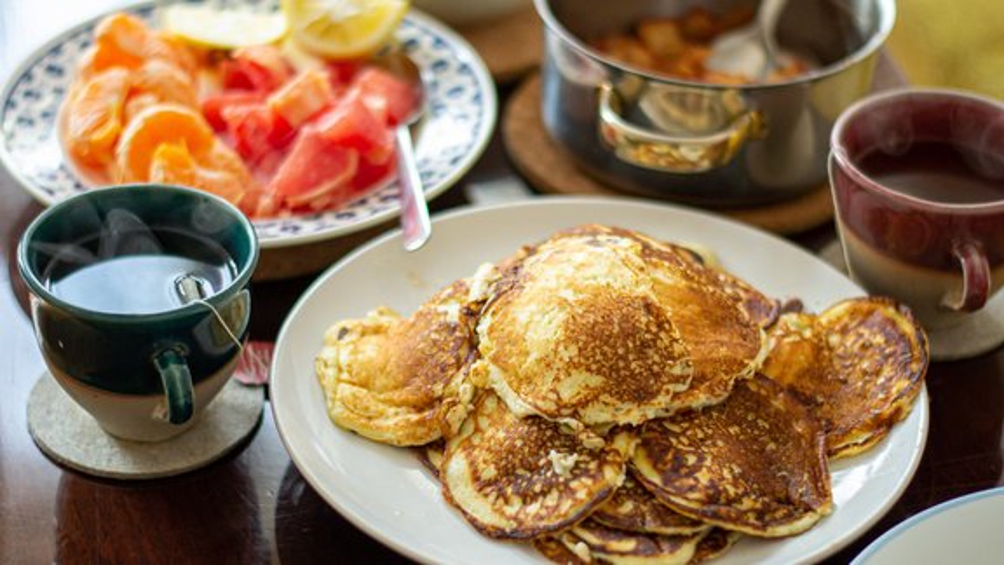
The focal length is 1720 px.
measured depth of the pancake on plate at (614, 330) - 63.7 cm
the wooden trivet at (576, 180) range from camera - 84.7 cm
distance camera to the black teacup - 65.8 cm
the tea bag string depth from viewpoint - 66.4 cm
